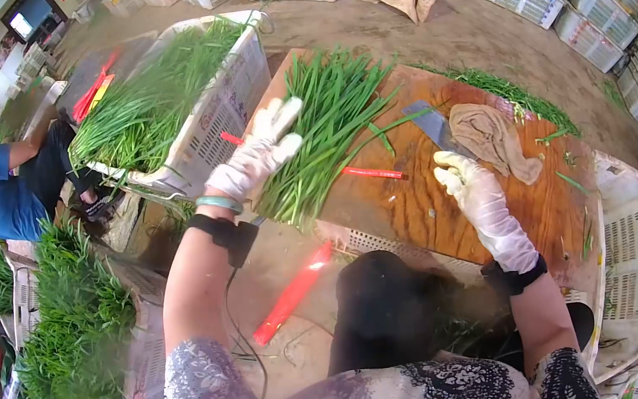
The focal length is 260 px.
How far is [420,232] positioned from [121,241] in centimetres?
110.1

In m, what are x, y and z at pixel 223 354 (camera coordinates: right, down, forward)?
(-0.100, 0.159, 0.223)

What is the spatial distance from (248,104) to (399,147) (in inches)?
24.23

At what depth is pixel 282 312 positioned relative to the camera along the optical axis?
733 millimetres

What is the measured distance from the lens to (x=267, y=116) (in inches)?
15.99

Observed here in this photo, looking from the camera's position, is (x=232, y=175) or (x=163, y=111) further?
(x=163, y=111)

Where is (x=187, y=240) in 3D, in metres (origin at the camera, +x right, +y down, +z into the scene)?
(-0.167, 0.051, 0.301)

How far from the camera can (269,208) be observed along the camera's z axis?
1.398 feet

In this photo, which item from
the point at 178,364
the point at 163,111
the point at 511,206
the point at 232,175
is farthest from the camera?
the point at 163,111

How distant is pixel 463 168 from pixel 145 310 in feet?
2.135

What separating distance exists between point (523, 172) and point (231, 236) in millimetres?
559

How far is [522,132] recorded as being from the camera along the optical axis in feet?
1.472

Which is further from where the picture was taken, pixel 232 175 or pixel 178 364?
pixel 232 175

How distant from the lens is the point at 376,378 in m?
0.228

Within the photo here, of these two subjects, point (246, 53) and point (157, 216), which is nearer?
point (246, 53)

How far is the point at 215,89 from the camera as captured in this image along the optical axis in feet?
2.091

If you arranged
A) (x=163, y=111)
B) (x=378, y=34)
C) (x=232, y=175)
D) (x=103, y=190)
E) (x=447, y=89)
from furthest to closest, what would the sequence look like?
(x=378, y=34) > (x=103, y=190) > (x=163, y=111) > (x=447, y=89) > (x=232, y=175)

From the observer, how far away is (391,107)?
49.2cm

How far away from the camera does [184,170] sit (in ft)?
2.015

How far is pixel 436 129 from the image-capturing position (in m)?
0.467

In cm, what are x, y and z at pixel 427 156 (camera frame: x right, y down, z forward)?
(20.2, -8.0, 45.5)

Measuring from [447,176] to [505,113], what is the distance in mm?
324

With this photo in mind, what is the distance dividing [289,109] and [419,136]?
249mm
